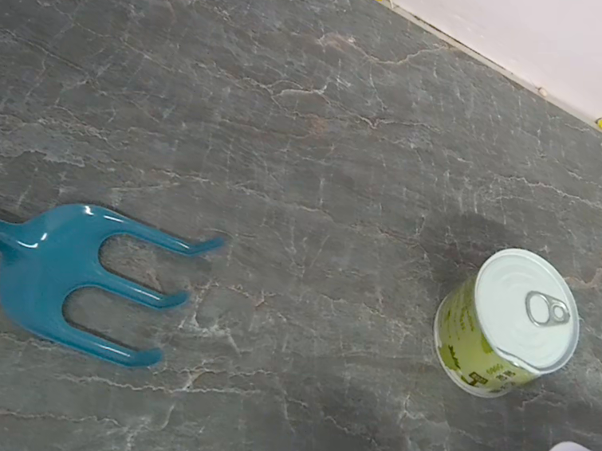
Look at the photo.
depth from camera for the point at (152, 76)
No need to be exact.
The depth is 0.40 meters.
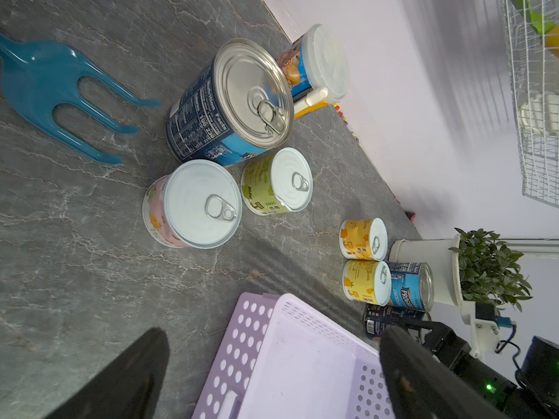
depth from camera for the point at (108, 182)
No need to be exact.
The depth is 0.21 meters.
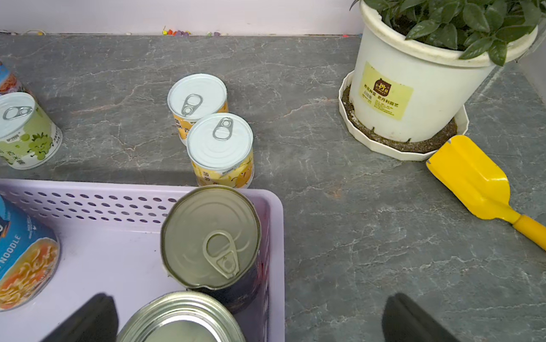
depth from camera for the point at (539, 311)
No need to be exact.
The depth is 0.30 meters.
